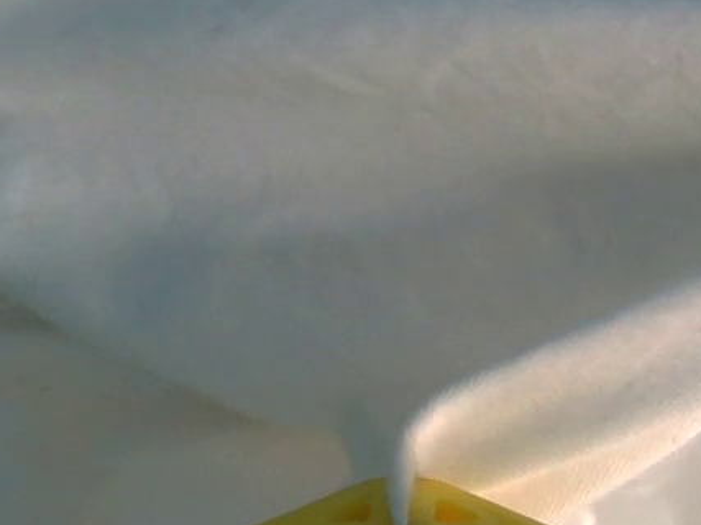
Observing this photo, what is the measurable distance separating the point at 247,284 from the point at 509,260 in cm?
7.4

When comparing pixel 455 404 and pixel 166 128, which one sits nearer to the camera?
pixel 455 404

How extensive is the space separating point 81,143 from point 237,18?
5.5 centimetres

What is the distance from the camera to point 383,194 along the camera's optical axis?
0.18 metres

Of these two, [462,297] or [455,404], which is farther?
[462,297]

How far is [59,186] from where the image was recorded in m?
0.18

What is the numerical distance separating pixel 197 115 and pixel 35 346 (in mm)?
81

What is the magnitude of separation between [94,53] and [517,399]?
154 millimetres

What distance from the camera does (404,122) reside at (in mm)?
181

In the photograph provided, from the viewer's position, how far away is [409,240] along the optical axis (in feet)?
0.59

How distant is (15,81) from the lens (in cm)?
18.5

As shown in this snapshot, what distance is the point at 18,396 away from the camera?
0.18m

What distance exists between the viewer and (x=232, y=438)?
0.604 feet

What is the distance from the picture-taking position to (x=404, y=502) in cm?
8.0

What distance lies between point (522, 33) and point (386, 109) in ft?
0.14

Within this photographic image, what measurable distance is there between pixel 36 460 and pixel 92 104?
100 millimetres

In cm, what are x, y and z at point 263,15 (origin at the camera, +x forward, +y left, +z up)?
(18.0, 2.4, 6.8)

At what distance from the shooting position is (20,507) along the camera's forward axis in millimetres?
174

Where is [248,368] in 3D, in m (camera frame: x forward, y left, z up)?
(0.174, 0.027, -0.029)

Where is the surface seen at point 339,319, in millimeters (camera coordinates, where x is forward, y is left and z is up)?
(175, 3, -15)
